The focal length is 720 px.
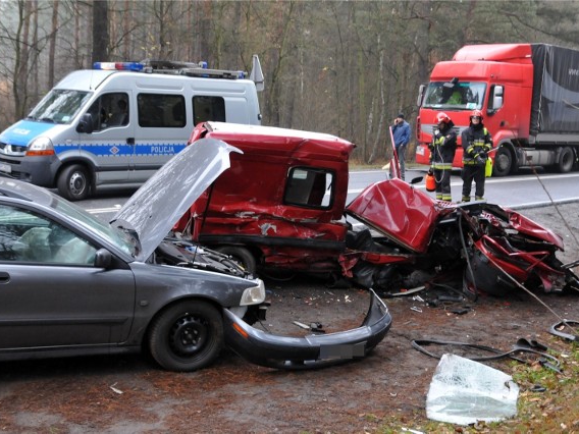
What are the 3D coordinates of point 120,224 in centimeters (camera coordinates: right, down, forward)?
(-156, 7, 667)

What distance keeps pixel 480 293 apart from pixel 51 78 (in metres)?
26.8

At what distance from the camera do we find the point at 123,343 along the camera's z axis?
5.72 metres

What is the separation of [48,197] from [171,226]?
3.58 feet

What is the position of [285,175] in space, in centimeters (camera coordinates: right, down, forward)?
(-4, -48, 839)

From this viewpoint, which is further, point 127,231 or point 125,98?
point 125,98

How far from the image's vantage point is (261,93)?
34.3 metres

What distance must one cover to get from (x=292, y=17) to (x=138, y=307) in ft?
85.0

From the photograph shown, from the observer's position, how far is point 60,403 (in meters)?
5.21

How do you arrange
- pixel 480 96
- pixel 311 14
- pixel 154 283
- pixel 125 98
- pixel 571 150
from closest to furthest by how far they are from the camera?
pixel 154 283
pixel 125 98
pixel 480 96
pixel 571 150
pixel 311 14

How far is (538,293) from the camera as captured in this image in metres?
9.13

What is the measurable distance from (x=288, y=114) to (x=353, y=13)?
7071mm

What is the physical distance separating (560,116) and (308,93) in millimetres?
18044

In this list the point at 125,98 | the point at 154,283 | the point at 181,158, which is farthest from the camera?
the point at 125,98

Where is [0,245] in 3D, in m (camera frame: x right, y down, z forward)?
(-2.13, 0.21, 5.34)

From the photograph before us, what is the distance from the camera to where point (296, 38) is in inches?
1220

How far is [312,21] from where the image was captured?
104 ft

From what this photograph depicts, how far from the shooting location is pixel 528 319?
27.1 feet

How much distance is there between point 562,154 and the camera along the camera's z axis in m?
23.3

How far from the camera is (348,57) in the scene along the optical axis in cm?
3622

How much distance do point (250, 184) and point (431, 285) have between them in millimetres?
2640

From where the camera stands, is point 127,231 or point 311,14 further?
point 311,14
